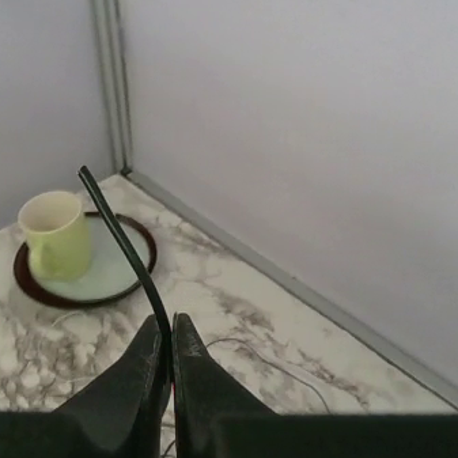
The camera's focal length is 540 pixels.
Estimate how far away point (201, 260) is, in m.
0.79
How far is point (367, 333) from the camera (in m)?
0.68
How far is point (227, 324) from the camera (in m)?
0.69
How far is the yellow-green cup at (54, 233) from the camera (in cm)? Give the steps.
Actual span ≈ 11.7 cm
Opposite edges: (45, 193), (66, 279)
Span in pixels = √((66 - 45)² + (279 - 193)²) = 89 px
Distance from the camera = focal length × actual span / span in pixels = 540 × 11.7 / 89 = 71.0 cm
